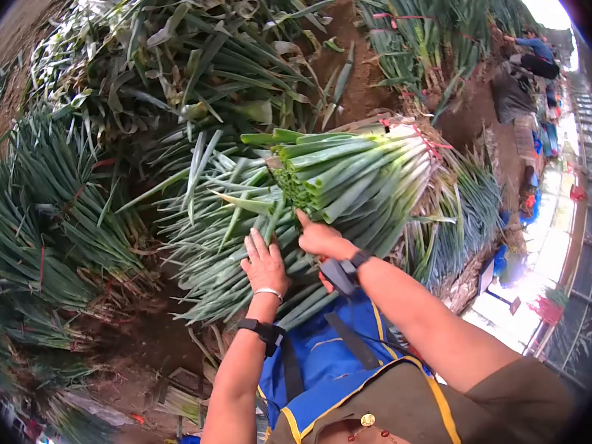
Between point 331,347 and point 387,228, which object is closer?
point 331,347

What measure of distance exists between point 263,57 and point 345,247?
0.76 m

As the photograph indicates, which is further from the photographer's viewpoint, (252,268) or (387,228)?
(387,228)

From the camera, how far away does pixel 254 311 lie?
412mm

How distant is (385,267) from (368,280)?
35 mm

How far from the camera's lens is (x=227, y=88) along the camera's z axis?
671mm

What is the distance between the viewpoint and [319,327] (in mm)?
592

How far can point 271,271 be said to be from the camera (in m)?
0.47

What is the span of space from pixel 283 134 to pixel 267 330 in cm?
49.6

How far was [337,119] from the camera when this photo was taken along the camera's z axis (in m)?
0.96

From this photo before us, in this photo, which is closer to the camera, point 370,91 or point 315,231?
point 315,231

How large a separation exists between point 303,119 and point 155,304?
3.330 feet

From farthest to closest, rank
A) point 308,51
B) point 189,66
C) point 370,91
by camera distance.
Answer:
point 370,91, point 308,51, point 189,66

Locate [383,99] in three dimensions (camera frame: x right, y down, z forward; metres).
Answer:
(0.468, -0.637, 1.010)

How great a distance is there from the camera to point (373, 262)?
0.36m

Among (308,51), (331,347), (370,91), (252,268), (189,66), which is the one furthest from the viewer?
(370,91)

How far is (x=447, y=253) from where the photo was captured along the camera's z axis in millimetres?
1344

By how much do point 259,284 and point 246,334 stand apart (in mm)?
119

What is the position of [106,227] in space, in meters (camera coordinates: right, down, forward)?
(-0.634, 0.022, 0.570)

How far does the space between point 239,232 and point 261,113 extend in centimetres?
49.0

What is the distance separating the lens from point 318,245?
0.45 meters

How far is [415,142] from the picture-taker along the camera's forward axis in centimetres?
65.8

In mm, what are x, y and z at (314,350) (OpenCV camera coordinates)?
(43, 287, 450)
